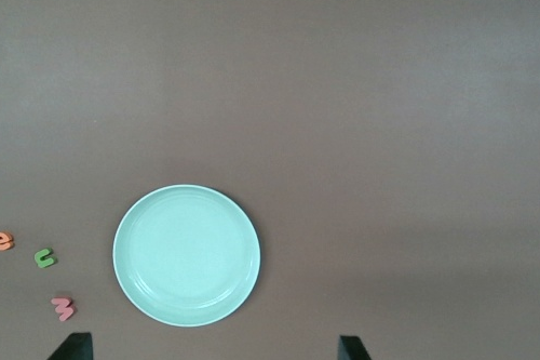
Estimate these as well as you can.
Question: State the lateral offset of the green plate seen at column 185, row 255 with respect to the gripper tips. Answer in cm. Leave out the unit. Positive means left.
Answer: 7.1

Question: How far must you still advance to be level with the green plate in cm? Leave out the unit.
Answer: 41.5

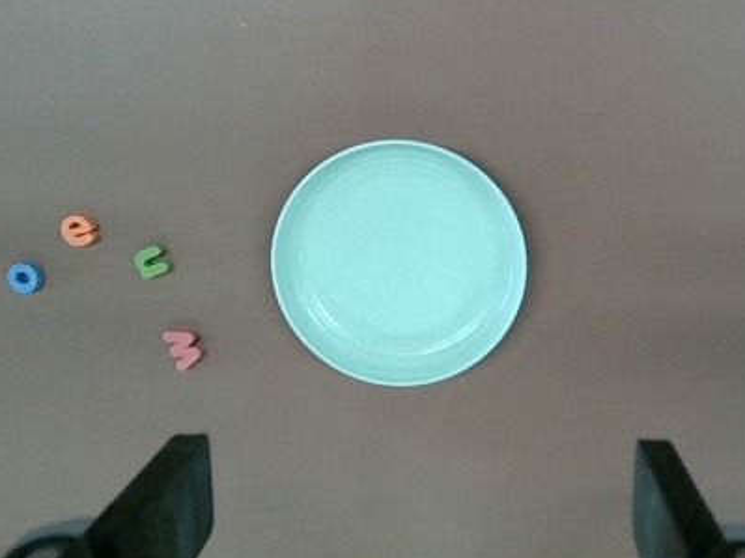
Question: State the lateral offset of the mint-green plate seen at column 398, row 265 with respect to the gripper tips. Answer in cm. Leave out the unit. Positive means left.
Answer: 4.8

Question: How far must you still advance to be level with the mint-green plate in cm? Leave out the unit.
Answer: 41.7

